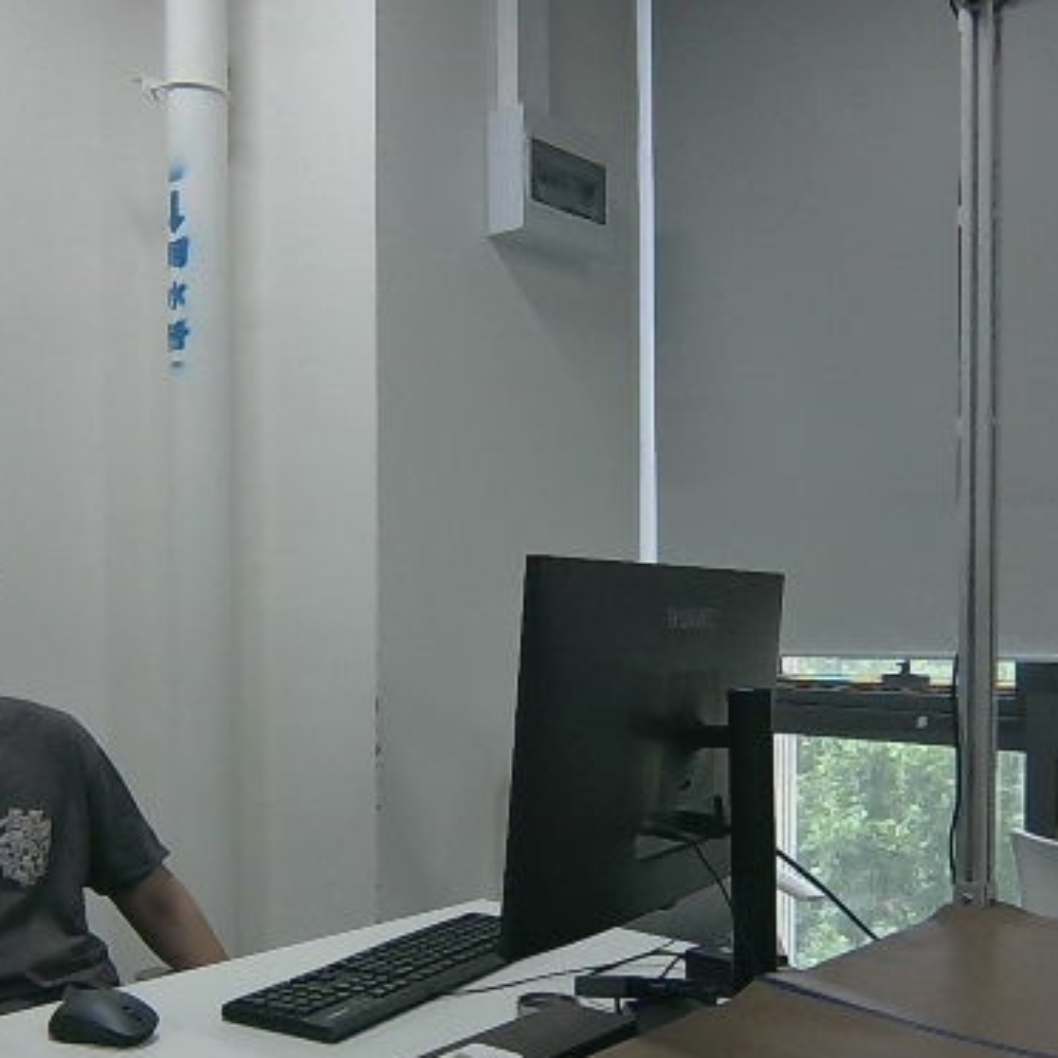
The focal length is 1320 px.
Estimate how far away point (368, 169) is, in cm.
235.5
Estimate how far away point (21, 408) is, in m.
2.417
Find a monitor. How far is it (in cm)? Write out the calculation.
Pixel: (624, 820)
Endpoints: (639, 916), (662, 564)
Size in the image = √((662 − 639)² + (916 − 564)²) = 353 px
Actual size ≈ 31.6 cm
Distance from the camera = focal length × actual size ÷ size in the image = 1320 × 31.6 ÷ 353 = 118.2 cm
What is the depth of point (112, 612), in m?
2.561
